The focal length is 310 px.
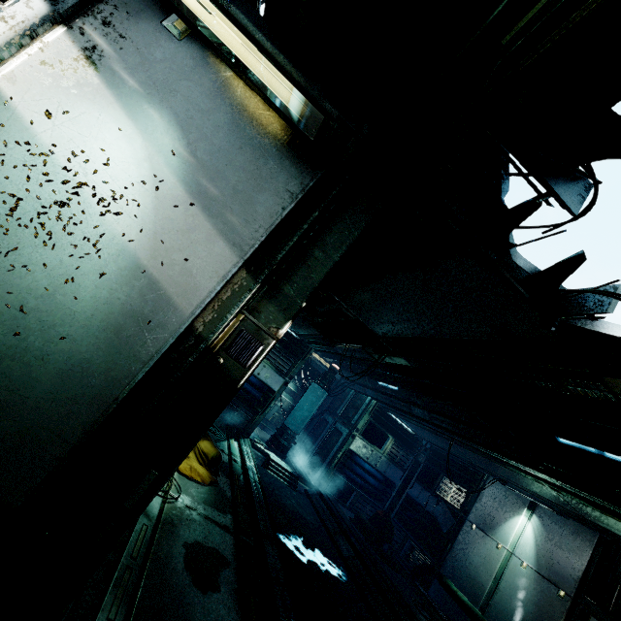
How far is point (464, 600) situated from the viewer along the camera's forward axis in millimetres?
8836

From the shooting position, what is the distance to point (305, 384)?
54.7 feet

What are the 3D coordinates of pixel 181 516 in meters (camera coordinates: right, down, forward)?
(-1.97, 3.16, 4.76)

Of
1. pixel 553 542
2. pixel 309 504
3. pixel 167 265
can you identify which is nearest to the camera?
pixel 167 265

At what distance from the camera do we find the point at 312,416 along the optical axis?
16.8m

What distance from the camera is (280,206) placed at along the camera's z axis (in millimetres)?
2035

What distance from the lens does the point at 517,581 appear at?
8.60 metres

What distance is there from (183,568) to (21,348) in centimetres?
376

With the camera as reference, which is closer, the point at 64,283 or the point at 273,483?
the point at 64,283

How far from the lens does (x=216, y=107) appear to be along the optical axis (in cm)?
196

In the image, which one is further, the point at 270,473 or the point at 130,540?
the point at 270,473

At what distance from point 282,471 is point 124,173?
12.3m

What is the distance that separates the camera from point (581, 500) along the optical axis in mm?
6516

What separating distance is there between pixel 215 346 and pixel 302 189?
117cm

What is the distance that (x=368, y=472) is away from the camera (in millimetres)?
13648

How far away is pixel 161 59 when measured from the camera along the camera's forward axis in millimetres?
1882

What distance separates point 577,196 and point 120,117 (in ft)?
9.09

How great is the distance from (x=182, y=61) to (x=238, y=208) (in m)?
0.95

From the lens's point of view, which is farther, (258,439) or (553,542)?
(258,439)

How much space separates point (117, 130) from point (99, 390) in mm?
1473

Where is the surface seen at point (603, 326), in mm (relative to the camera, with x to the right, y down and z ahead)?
(2563, 140, 2721)

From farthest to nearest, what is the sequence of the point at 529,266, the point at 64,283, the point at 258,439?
the point at 258,439 → the point at 529,266 → the point at 64,283

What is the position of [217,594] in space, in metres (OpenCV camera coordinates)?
(-1.15, 3.53, 3.86)
